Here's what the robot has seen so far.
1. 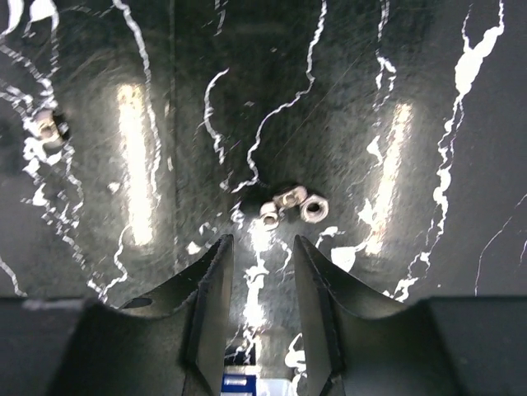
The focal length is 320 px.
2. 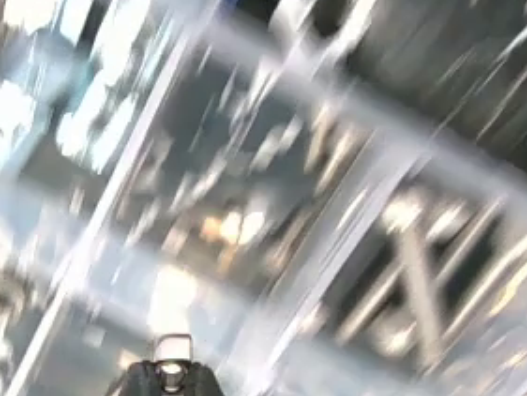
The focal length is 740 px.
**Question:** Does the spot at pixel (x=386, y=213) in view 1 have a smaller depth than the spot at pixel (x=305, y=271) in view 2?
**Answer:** Yes.

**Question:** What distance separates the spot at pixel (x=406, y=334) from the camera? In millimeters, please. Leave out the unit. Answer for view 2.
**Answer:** 198

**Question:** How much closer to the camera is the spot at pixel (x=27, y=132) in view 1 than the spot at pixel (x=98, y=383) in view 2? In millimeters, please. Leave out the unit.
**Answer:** 78

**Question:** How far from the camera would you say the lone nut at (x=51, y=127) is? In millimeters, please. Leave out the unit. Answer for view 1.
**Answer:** 138

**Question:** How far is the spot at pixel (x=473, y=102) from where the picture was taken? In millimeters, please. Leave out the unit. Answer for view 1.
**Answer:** 144

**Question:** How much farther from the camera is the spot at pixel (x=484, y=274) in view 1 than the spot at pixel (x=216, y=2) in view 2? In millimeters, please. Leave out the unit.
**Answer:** 36

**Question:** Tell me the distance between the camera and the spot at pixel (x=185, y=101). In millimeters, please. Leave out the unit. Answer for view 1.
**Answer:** 138

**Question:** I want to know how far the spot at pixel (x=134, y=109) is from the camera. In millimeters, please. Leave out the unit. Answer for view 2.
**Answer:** 188

